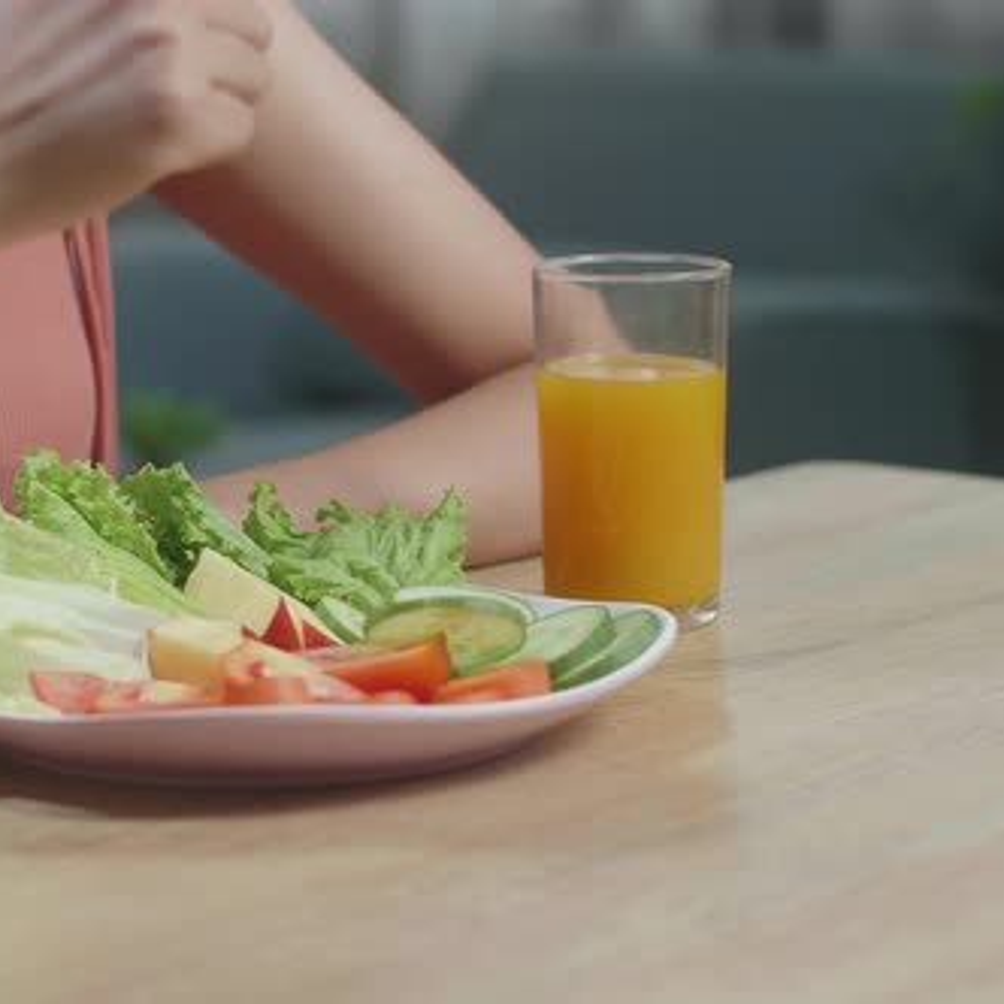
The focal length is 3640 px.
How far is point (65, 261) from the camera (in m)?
1.527
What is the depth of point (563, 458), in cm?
129.4
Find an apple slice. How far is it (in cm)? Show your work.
Position in the image: (243, 597)
Edge pixels: (192, 576), (337, 639)
Span in the image = √((337 − 192)² + (639 − 576)²) = 158 px
Real span ≈ 5.2 cm
Distance = focal length × real span / span in the image = 3640 × 5.2 / 158 = 119.8 cm
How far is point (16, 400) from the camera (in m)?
1.466
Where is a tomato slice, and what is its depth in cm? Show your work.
Position in the image: (394, 666)
Edge pixels: (319, 663), (449, 666)
Span in the image = √((449 − 319)² + (666 − 663)²) = 130 px
Real span ≈ 3.9 cm
Distance = focal length × real span / span in the image = 3640 × 3.9 / 130 = 109.2 cm
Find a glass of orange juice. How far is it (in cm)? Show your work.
Position in the image: (633, 427)
Edge pixels: (627, 255), (639, 600)
Span in the image = √((639 − 627)² + (600 − 255)²) = 345 px
Real span ≈ 12.2 cm
Distance = focal length × real span / span in the image = 3640 × 12.2 / 345 = 128.7 cm
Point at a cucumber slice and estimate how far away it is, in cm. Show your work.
Position in the image: (458, 624)
Edge pixels: (373, 621), (524, 633)
Span in the image = √((524 − 373)² + (633 − 621)²) = 151 px
Real span ≈ 4.7 cm
Distance = focal length × real span / span in the image = 3640 × 4.7 / 151 = 113.3 cm
